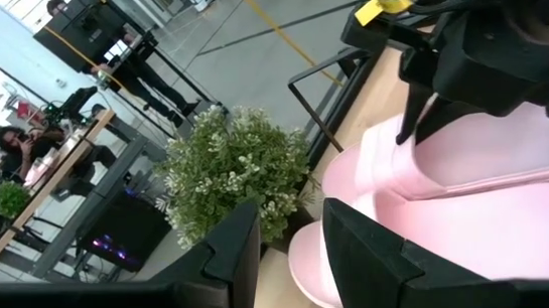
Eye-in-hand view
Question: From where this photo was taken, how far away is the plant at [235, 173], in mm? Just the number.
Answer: 337

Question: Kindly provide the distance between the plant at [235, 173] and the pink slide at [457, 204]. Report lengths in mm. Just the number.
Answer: 204

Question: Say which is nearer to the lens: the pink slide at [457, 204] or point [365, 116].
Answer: pink slide at [457, 204]

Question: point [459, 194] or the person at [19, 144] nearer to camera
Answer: point [459, 194]

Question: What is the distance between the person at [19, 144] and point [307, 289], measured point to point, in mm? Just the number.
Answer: 3669

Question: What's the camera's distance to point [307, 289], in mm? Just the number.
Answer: 314

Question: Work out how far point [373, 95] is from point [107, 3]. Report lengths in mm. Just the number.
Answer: 2460

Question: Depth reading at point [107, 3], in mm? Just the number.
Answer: 2306

